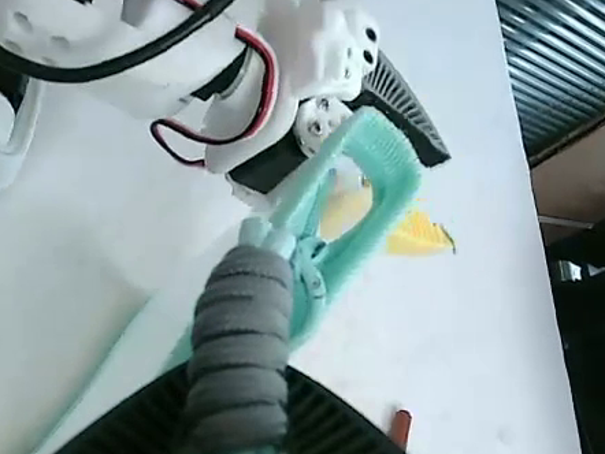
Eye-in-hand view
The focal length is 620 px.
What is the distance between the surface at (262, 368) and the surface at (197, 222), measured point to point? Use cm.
26.9
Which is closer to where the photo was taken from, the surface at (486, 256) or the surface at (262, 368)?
surface at (262, 368)
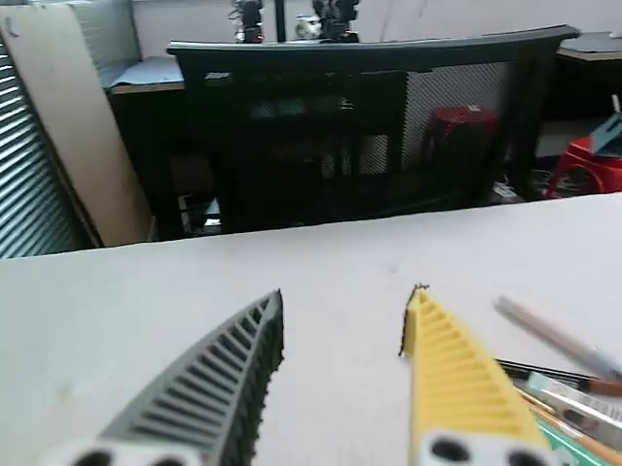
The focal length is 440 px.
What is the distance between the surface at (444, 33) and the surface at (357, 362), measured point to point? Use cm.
191.8
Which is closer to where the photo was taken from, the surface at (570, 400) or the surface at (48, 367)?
surface at (570, 400)
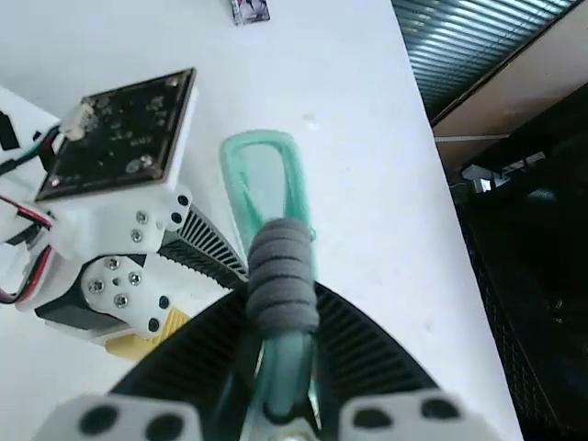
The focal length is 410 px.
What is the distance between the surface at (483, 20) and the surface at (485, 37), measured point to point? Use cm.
6.3
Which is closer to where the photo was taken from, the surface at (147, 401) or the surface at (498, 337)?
surface at (147, 401)
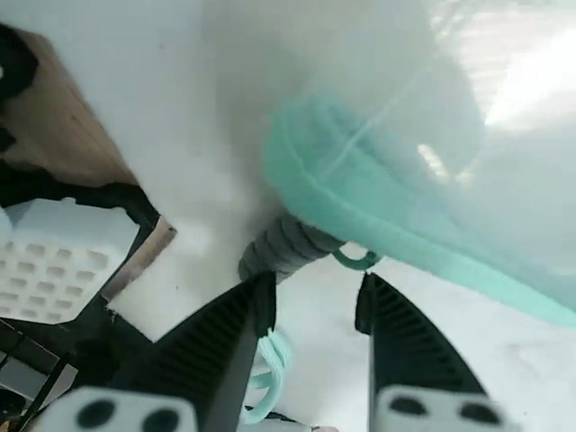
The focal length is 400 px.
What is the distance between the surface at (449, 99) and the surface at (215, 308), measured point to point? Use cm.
7.9
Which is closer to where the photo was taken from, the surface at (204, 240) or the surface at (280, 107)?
surface at (280, 107)
